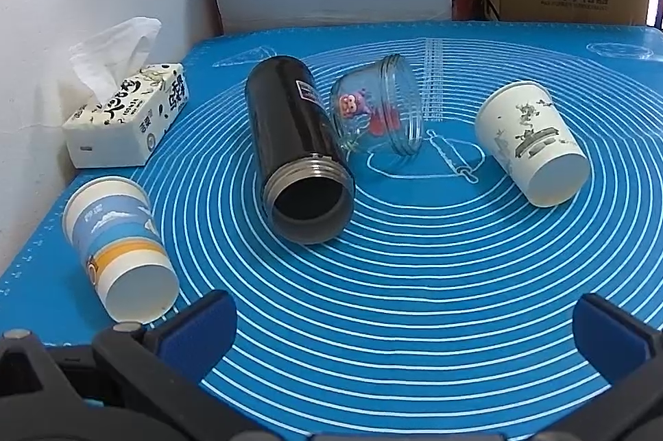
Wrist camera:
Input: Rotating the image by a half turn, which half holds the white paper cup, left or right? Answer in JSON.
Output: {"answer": "left"}
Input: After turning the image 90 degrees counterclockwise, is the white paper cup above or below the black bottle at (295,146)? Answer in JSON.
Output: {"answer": "above"}
